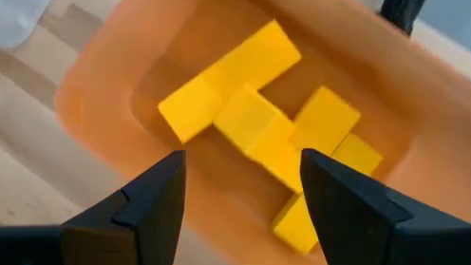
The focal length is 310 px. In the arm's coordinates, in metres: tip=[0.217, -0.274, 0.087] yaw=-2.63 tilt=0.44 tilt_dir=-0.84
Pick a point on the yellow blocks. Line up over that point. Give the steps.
Yellow blocks: at (259, 118)
Where the gripper would land: (247, 148)
Offset right in the picture ≈ 0.007 m
Offset up in the picture ≈ 0.018 m
Picture right, in the arm's axes = (cos(yaw), sin(yaw)) = (cos(-2.63), sin(-2.63)) = (-0.872, -0.490)
Picture up, in the arm's axes = (-sin(yaw), cos(yaw)) = (0.490, -0.872)
Move = offset right × picture right + offset up × picture up = 0.007 × (-0.872, -0.490) + 0.018 × (0.490, -0.872) = (0.003, -0.019) m
New position = tip + move = (0.217, -0.274) + (0.003, -0.019) = (0.220, -0.293) m
Distance to move = √(0.003² + (-0.019)²) = 0.019 m
Already lined up (within 0.02 m)? 0.019 < 0.02, so yes
